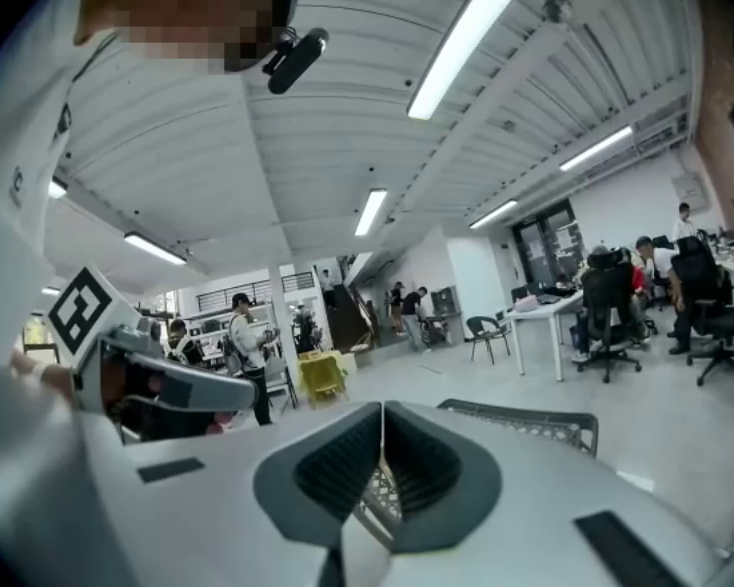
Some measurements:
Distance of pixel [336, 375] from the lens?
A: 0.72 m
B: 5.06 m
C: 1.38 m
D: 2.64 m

D: 2.64 m

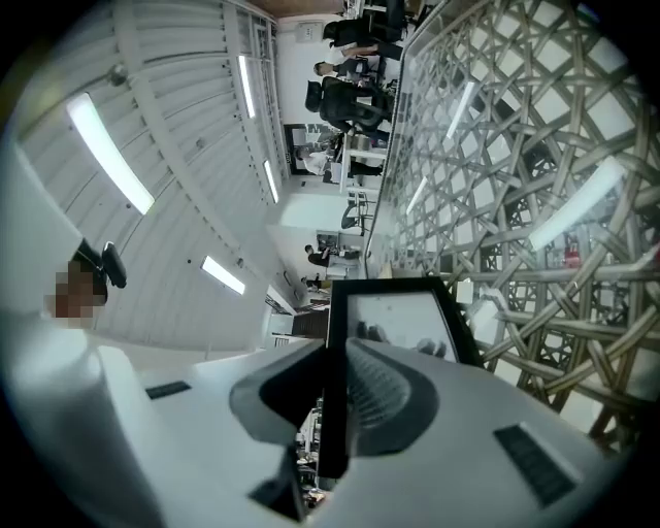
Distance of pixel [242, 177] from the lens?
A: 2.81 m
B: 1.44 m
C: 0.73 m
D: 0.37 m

A: 2.81 m

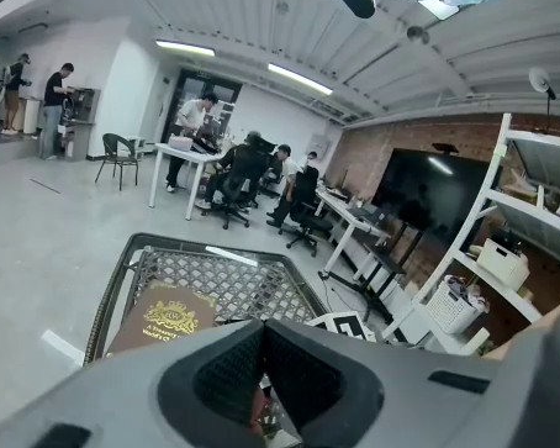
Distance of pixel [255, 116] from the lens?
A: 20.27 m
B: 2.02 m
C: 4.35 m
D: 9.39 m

C: 4.35 m

